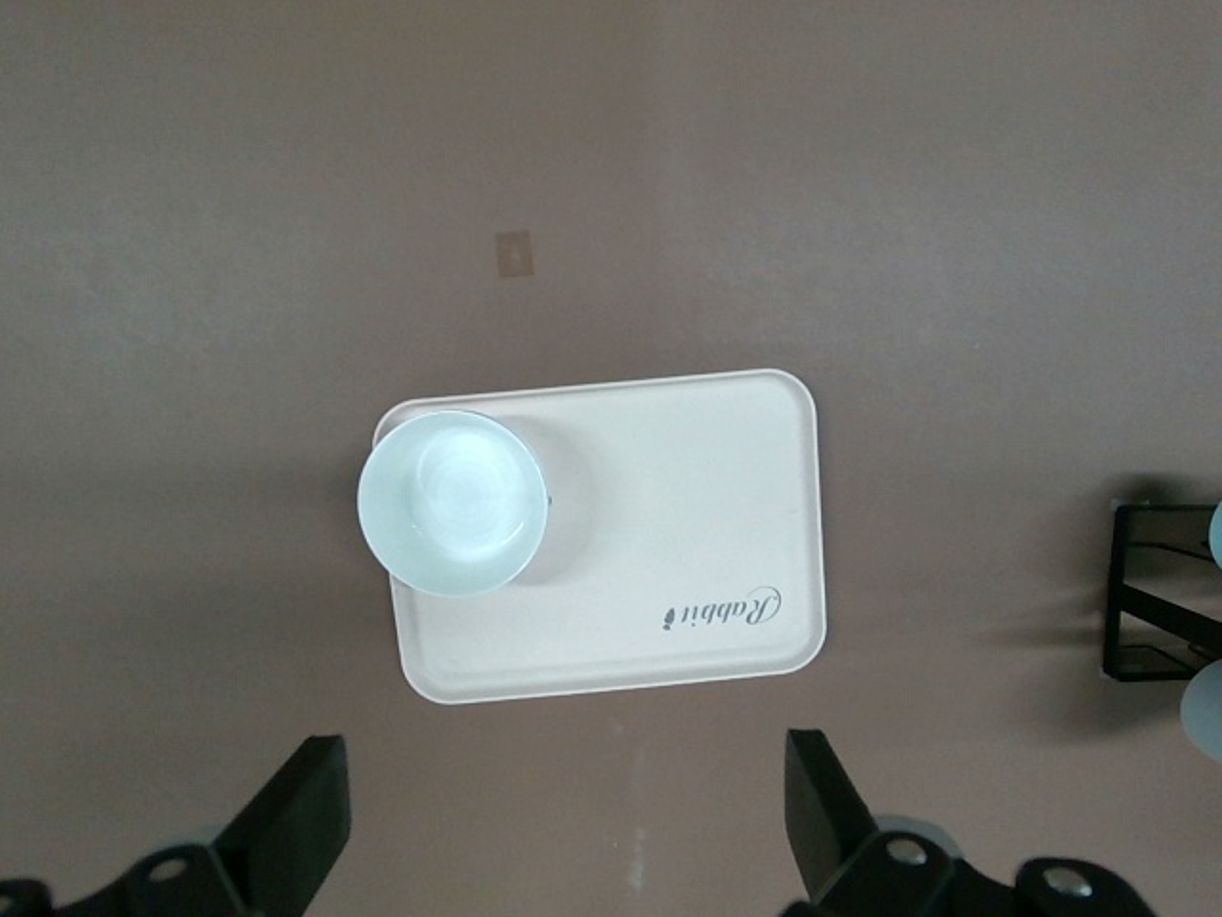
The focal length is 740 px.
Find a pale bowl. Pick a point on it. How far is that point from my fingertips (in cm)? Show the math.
Where the fingertips would meet: pixel (570, 746), depth ≈ 16.4 cm
Pale bowl: pixel (455, 503), depth ≈ 50.4 cm
Ahead = object depth − fingertip depth = 50.4 − 16.4 = 34.0 cm
Right of the fingertips ≈ -10.0 cm
Down from the fingertips ≈ -3.7 cm
Total distance = √(ahead² + right² + down²) = √(34.0² + (-10.0)² + (-3.7)²) = 35.6 cm
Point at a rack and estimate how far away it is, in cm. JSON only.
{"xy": [1146, 612], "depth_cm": 50.1}
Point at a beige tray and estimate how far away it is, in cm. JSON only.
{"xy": [688, 497], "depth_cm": 52.4}
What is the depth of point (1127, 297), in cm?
51.3
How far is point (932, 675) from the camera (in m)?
0.548
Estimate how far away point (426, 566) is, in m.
0.487
